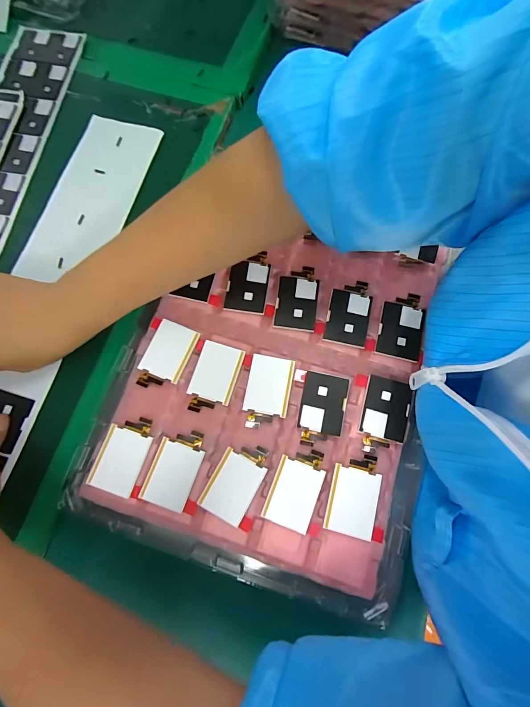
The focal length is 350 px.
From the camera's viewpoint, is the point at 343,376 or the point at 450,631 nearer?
the point at 450,631

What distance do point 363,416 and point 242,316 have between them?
0.130 m

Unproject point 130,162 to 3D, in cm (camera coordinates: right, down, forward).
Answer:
(-13.7, -19.4, 35.4)

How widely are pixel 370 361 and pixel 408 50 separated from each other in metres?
0.198

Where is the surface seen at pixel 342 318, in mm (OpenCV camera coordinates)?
(66, -29, 294)

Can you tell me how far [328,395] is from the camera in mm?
277

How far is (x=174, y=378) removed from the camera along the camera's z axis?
11.03 inches

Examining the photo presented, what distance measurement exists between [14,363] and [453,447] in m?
0.311

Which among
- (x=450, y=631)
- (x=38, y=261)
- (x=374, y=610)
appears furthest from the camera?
(x=38, y=261)

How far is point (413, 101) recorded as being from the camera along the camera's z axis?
0.550 ft

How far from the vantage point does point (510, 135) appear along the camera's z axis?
0.155 metres

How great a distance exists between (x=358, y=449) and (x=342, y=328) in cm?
9.7

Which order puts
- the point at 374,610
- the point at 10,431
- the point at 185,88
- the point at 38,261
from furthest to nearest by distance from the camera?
the point at 185,88
the point at 38,261
the point at 10,431
the point at 374,610

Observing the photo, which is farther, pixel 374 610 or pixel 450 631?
pixel 374 610

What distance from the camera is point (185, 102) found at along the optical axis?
0.371 m

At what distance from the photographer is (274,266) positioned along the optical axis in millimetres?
313

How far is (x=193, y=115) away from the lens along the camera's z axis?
366 mm

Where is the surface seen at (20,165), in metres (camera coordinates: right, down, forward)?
(-0.244, -0.188, 0.348)

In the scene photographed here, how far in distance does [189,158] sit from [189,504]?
13.02 inches

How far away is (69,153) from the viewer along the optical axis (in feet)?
1.172

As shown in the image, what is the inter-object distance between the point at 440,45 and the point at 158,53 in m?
0.376

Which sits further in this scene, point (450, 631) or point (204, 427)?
point (204, 427)

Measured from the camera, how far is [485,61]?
0.143 metres
